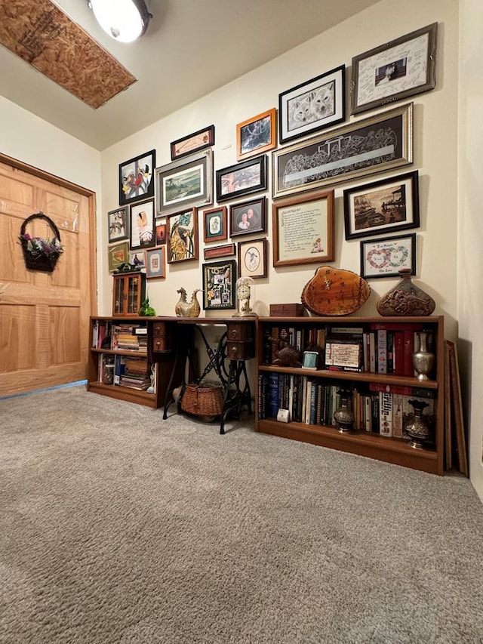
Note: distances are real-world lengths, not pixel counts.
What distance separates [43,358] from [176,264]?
1.70m

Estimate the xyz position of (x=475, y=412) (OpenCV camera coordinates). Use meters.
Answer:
(1.06, 0.41, 1.14)

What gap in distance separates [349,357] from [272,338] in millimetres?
497

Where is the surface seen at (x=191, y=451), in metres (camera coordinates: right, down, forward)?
(-0.28, 0.72, 1.39)

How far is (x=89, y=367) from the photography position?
255 cm

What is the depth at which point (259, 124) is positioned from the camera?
6.73ft

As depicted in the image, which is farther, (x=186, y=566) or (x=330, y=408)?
(x=330, y=408)

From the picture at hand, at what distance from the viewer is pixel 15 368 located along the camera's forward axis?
2.41 m

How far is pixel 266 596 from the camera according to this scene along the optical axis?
654 millimetres

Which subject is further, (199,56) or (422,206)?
(199,56)

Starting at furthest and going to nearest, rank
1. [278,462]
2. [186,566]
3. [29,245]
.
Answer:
[29,245]
[278,462]
[186,566]

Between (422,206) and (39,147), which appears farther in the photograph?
(39,147)

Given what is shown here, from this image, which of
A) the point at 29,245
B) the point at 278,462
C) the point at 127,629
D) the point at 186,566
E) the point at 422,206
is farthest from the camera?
the point at 29,245

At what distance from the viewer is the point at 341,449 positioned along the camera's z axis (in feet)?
4.63

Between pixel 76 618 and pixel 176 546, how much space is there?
0.89 ft

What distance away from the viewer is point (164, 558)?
76 centimetres

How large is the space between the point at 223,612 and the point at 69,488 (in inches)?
32.6

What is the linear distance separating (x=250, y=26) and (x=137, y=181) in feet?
5.33

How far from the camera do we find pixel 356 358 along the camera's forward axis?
1457mm

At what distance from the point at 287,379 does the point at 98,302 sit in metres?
2.57

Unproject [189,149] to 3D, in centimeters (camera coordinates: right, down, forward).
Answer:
(-50, -166, 240)

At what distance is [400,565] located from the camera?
0.74 m

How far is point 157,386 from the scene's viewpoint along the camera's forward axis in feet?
6.79
